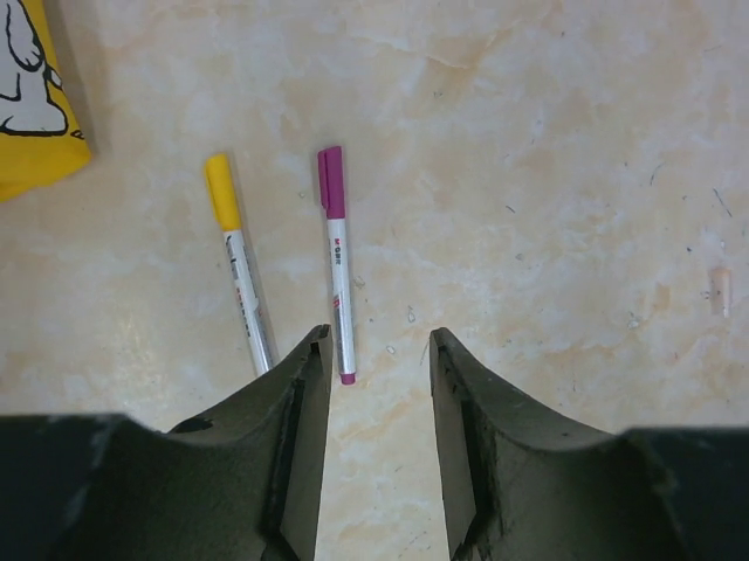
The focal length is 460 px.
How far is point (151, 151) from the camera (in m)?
0.252
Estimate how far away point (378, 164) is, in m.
0.271
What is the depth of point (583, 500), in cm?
4.2
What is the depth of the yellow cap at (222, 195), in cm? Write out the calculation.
Actual span: about 4.1 cm
Opposite edges: (214, 155), (229, 229)
Apparent span = sqrt((229 - 214)^2 + (229 - 155)^2) = 76 px
Distance from the camera = focal length * actual span / apparent span = 460 * 4.1 / 76 = 24.8 cm
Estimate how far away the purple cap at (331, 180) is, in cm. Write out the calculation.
Actual span: about 3.9 cm
Opposite edges: (329, 149), (334, 219)
Apparent span = sqrt((334 - 329)^2 + (219 - 149)^2) = 70 px
Distance from the camera = focal length * actual span / apparent span = 460 * 3.9 / 70 = 25.6 cm
